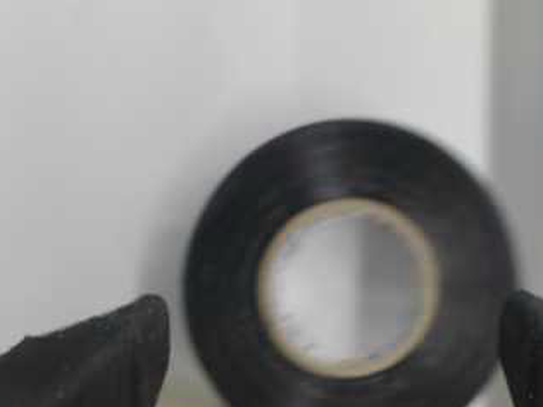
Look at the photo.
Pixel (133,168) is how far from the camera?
25.8 cm, roughly.
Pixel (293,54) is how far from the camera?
25.6 cm, roughly.
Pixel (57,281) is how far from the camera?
25.8 cm, roughly.
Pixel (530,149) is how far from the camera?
24.5 cm, roughly.
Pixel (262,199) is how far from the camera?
23.1 cm, roughly.
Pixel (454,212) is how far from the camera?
22.6 cm, roughly.
